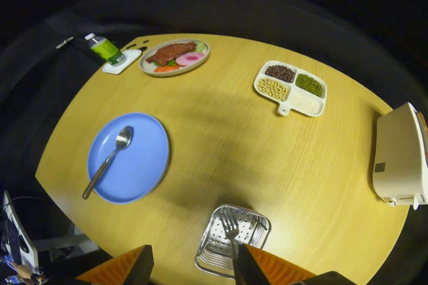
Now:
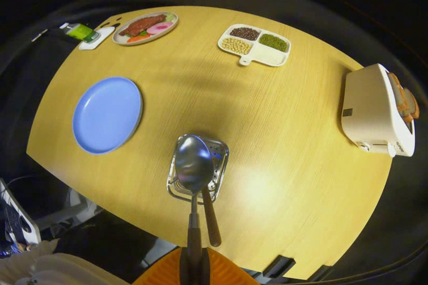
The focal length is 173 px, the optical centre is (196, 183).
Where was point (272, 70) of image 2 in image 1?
[309, 121]
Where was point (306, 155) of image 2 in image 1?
[336, 218]
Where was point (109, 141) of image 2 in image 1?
[130, 189]
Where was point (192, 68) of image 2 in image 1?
[227, 115]
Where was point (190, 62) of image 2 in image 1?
[224, 107]
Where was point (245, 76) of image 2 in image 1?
[282, 129]
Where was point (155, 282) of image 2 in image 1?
on the gripper
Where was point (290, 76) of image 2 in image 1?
[327, 128]
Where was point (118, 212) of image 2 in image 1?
hidden
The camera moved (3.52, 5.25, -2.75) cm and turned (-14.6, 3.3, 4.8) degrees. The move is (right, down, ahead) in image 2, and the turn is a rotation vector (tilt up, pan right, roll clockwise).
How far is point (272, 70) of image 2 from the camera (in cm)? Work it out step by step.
Match in image 1: (309, 121)
Lens distortion: too large to triangulate
Estimated depth ≈ 26.9 cm
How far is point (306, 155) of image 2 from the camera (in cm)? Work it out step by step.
Match in image 1: (336, 218)
Lens distortion: too large to triangulate
Estimated depth ≈ 29.6 cm
